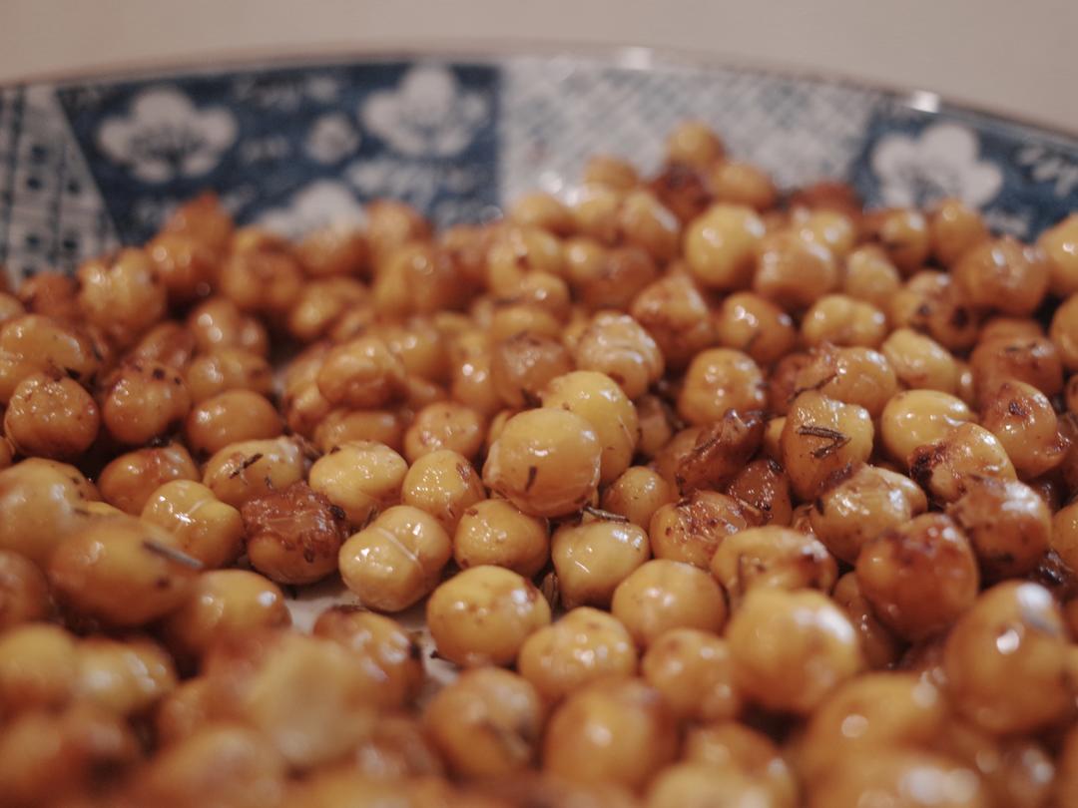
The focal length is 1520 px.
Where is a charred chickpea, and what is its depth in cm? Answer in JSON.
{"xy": [792, 648], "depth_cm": 11.3}
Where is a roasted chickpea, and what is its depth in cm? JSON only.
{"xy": [121, 571], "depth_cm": 11.8}
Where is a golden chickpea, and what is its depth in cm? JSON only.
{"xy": [1010, 660], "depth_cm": 11.0}
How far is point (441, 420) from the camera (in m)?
0.15
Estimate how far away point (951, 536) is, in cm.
12.1
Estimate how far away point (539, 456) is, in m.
0.13
